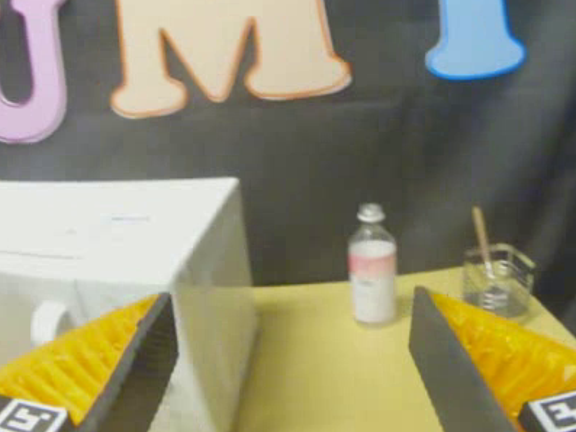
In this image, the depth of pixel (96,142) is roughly twenty-seven inches.
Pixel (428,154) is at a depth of twenty-six inches.
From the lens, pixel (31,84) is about twenty-five inches away.
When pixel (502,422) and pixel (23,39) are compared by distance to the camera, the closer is pixel (502,422).
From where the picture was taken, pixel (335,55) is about twenty-four inches away.
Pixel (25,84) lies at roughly twenty-five inches from the camera.
